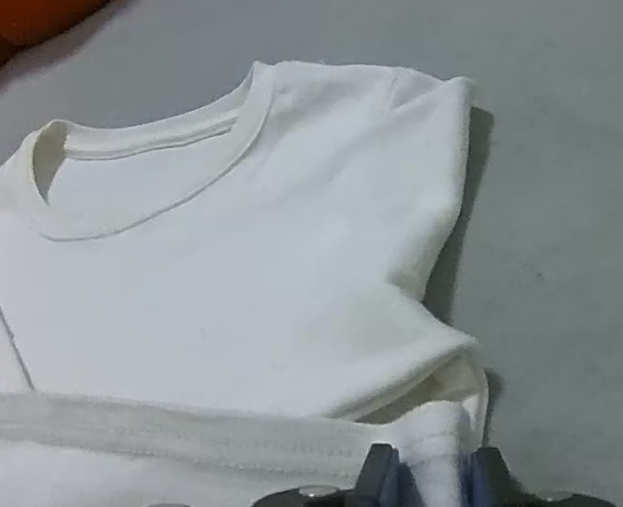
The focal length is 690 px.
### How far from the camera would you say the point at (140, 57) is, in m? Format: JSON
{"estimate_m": 0.419}

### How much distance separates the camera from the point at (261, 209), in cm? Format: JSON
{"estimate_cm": 24.7}

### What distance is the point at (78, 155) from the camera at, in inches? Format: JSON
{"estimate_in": 13.4}

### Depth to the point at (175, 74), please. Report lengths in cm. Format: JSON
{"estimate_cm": 37.9}

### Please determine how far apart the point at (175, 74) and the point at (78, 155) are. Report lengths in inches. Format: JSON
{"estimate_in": 3.0}

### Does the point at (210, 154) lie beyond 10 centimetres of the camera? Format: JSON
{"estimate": true}

